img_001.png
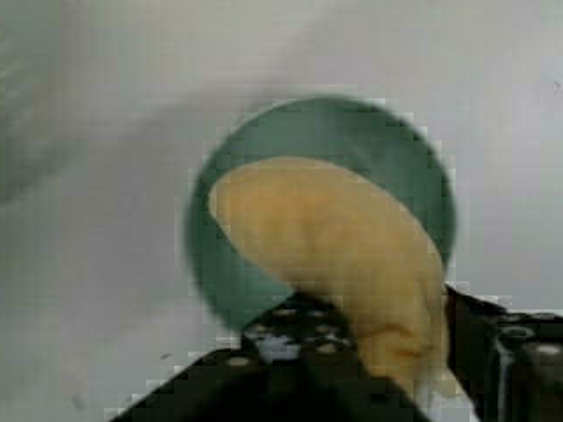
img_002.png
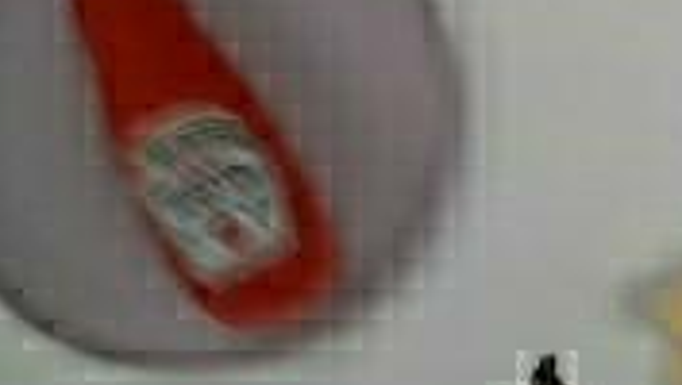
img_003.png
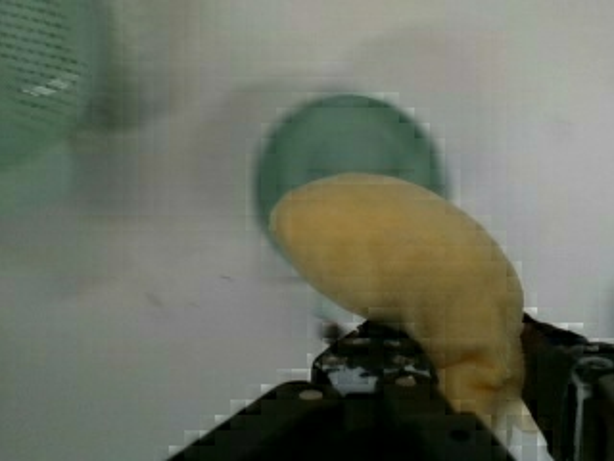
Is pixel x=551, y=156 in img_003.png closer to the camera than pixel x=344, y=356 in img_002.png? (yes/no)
Yes.
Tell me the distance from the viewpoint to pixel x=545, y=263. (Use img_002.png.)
537mm.
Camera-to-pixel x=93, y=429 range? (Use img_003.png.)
398mm.
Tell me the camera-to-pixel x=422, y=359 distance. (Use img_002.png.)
537mm.
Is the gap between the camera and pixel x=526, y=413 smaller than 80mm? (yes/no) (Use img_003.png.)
No.
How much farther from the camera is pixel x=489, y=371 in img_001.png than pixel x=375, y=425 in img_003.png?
26mm.
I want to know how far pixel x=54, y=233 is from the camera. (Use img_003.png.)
417mm.
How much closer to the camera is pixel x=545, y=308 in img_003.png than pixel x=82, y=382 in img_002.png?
135mm.
